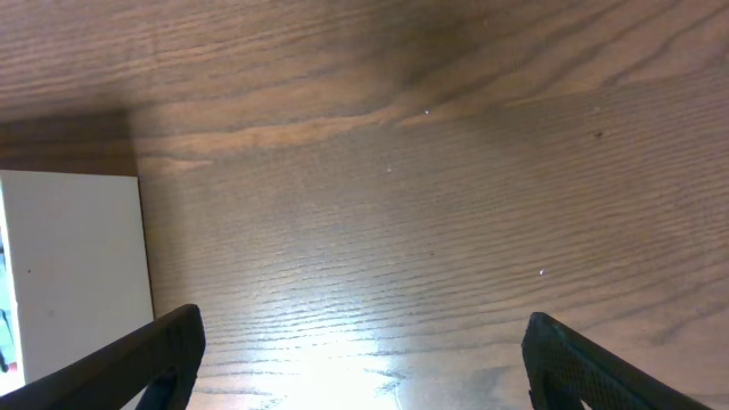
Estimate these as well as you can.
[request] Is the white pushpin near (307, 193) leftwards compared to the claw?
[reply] Not in the image
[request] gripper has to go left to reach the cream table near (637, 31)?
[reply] Not in the image
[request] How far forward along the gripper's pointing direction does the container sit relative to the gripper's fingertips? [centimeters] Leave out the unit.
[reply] 10
